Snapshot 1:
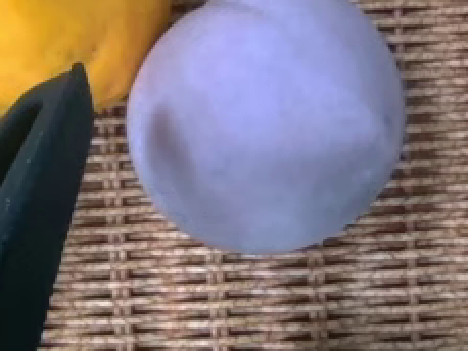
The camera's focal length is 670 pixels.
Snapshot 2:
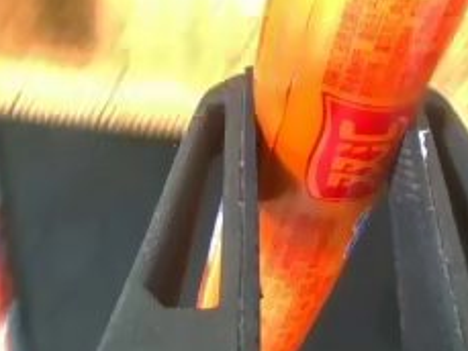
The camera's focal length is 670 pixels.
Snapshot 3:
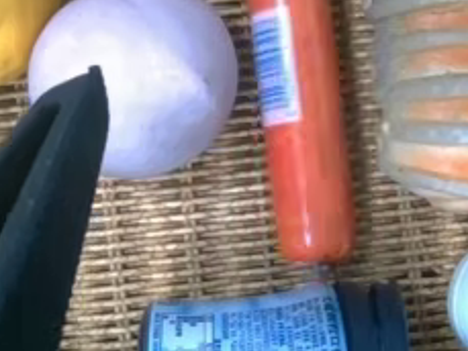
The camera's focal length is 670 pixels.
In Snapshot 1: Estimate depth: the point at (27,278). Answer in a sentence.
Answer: The point at (27,278) is at a depth of 10.4 centimeters.
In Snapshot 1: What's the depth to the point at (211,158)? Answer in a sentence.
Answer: The distance from the camera to the point at (211,158) is 14.8 centimeters.
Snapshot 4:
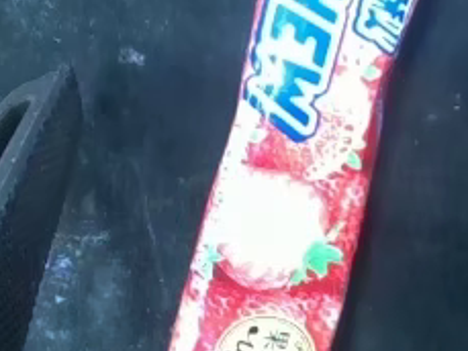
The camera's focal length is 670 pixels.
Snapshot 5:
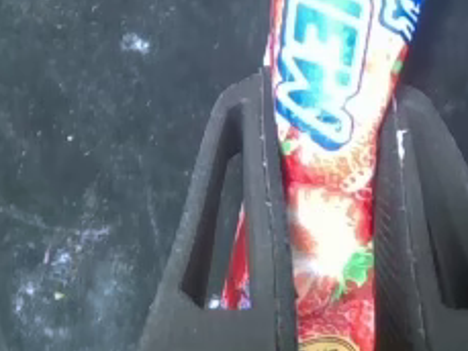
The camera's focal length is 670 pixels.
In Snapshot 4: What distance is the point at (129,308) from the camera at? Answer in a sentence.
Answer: Judging by eye, the point at (129,308) is 14.6 centimeters from the camera.
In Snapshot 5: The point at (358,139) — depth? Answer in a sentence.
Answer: The z-distance from the camera to the point at (358,139) is 11.0 centimeters.
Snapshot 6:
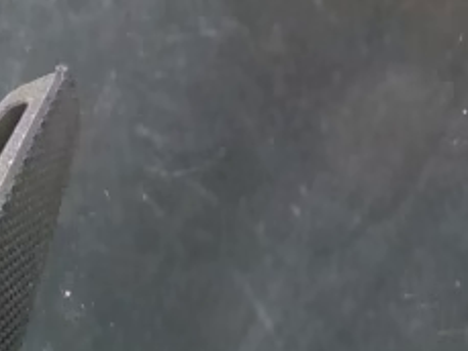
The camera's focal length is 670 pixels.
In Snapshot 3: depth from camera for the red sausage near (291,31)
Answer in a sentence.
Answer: The camera depth at the red sausage near (291,31) is 22.8 centimeters.
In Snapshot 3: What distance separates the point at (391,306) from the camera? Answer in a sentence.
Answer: Looking through the camera, the point at (391,306) is about 21.6 centimeters away.
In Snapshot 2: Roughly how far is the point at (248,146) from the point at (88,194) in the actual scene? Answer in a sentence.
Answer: The real-world distance between the point at (248,146) and the point at (88,194) is approximately 21.2 centimeters.
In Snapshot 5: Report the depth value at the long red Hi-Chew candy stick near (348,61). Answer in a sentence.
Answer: Along the camera's viewing axis, the long red Hi-Chew candy stick near (348,61) is 10.6 centimeters out.
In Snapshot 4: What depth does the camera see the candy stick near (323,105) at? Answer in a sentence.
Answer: The candy stick near (323,105) sits 11.5 centimeters from the camera.
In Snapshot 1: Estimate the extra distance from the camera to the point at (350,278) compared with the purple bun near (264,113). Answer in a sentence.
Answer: The distance from the camera to the point at (350,278) exceeds that to the purple bun near (264,113) by 5.5 centimeters.
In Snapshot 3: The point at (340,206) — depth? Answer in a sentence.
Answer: The photo places the point at (340,206) at a depth of 23.3 centimeters.
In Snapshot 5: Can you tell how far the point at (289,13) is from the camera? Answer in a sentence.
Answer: Along the camera's viewing axis, the point at (289,13) is 10.6 centimeters out.
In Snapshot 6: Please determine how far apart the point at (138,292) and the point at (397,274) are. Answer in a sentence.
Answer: The point at (397,274) lies at a distance from the point at (138,292) of about 10.9 centimeters.
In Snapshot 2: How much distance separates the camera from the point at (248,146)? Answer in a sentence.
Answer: The estimated depth of the point at (248,146) from the camera is 11.1 centimeters.
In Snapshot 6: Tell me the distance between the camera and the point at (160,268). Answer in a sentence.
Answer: Looking through the camera, the point at (160,268) is about 28.7 centimeters away.
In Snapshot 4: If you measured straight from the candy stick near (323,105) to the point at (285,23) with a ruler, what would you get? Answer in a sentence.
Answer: As the crow flies, the candy stick near (323,105) to the point at (285,23) is 1.6 centimeters.
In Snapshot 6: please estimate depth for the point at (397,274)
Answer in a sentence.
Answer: The point at (397,274) sits 26.3 centimeters from the camera.
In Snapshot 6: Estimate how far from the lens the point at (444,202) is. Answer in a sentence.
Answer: The z-distance from the camera to the point at (444,202) is 25.8 centimeters.
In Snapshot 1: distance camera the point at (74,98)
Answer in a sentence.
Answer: The point at (74,98) appears at a camera distance of 12.3 centimeters.
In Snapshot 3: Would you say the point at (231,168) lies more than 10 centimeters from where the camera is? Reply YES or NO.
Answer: YES
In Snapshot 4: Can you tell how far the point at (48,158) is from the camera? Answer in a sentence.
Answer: The z-distance from the camera to the point at (48,158) is 11.8 centimeters.
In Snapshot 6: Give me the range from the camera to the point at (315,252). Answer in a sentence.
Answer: Looking through the camera, the point at (315,252) is about 27.1 centimeters away.
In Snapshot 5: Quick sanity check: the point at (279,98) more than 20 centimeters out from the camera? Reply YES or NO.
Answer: NO
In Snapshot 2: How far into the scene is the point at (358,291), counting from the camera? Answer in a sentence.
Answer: The point at (358,291) sits 29.2 centimeters from the camera.
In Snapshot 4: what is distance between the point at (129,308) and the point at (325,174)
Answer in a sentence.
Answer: From the point at (129,308) to the point at (325,174) it is 5.6 centimeters.
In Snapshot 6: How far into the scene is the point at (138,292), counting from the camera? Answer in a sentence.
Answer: The distance between the camera and the point at (138,292) comes out to 29.0 centimeters.
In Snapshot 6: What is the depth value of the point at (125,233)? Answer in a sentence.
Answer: The distance between the lens and the point at (125,233) is 29.1 centimeters.
